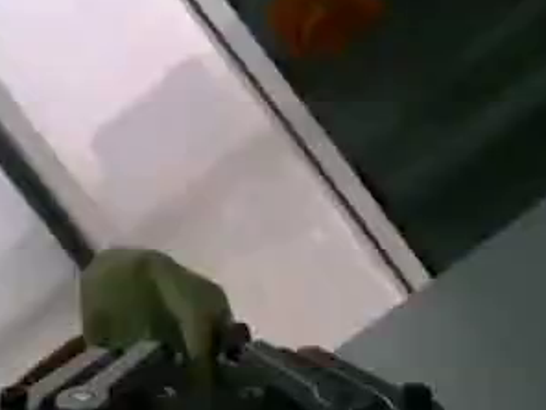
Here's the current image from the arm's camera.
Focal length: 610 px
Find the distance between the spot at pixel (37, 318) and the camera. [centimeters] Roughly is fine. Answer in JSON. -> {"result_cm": 184}
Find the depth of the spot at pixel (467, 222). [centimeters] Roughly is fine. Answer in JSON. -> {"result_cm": 162}
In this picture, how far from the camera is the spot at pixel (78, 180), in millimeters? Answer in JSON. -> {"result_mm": 1757}
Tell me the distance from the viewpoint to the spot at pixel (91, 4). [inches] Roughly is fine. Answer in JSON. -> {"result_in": 65}
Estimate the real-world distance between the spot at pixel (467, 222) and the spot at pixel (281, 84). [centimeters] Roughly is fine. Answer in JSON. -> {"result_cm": 73}
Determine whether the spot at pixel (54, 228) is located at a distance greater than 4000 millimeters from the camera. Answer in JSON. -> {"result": false}
